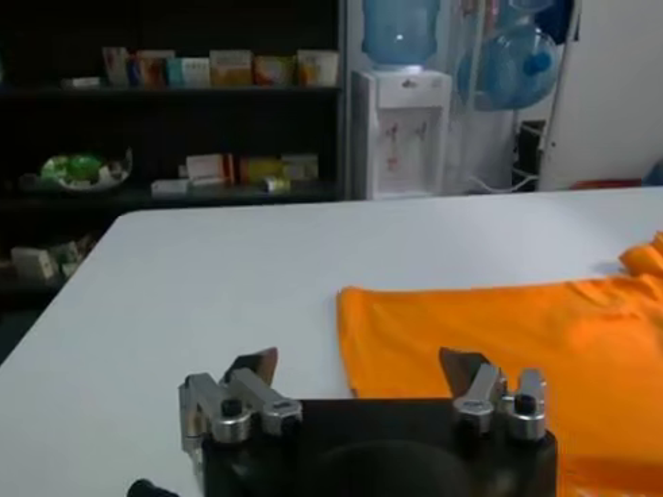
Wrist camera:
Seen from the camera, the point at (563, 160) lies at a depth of 82in.
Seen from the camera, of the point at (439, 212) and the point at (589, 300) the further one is the point at (439, 212).
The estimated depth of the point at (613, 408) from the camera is 12in.
